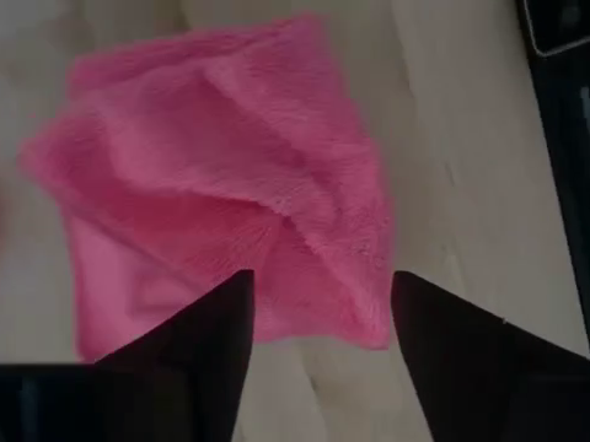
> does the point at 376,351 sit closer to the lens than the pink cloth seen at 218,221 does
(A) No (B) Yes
A
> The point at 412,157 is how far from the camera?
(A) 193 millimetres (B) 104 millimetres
A
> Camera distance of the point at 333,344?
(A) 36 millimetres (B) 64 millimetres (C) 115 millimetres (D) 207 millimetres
D
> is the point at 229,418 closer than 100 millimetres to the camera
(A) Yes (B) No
A
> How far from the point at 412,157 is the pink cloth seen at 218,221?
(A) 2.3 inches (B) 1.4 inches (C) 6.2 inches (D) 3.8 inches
D
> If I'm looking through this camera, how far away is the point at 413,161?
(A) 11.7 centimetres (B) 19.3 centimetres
B
